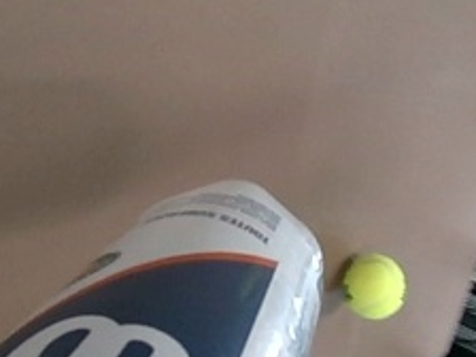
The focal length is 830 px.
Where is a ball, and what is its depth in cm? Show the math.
Pixel: (372, 281)
Edge pixels: (374, 253), (374, 319)
Size in the image = 319 − 253 = 66 px
Actual size ≈ 6.9 cm
Depth = focal length × actual size ÷ size in the image = 830 × 6.9 ÷ 66 = 86.8 cm
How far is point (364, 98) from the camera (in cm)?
72.5
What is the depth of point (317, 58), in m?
0.621
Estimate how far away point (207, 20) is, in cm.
48.3
